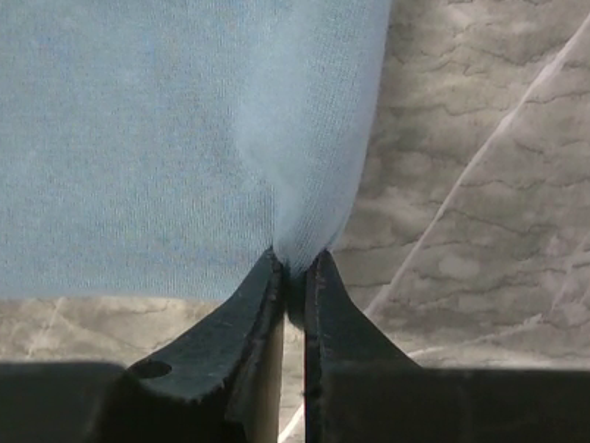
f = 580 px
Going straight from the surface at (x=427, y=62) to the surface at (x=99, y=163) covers 3.3 inches.
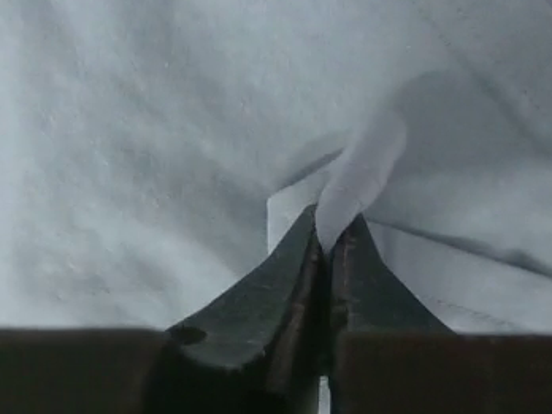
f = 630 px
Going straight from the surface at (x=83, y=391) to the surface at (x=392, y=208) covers 5.5 inches.
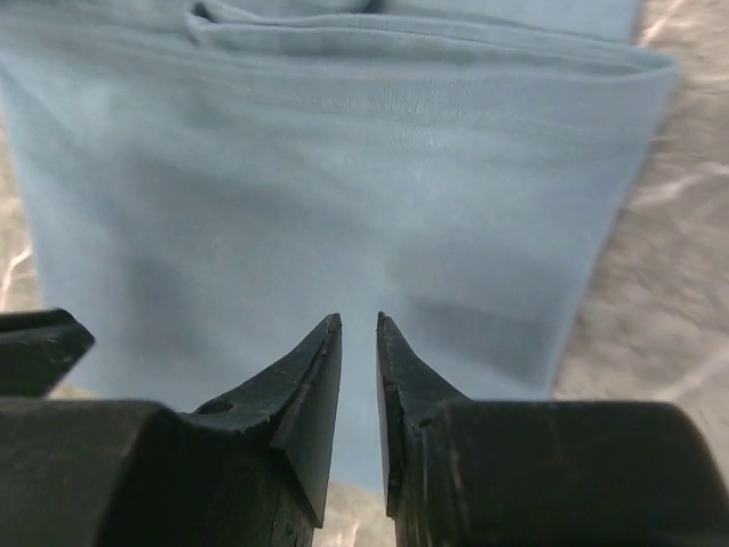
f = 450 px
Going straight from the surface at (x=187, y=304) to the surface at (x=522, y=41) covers 7.2 inches.
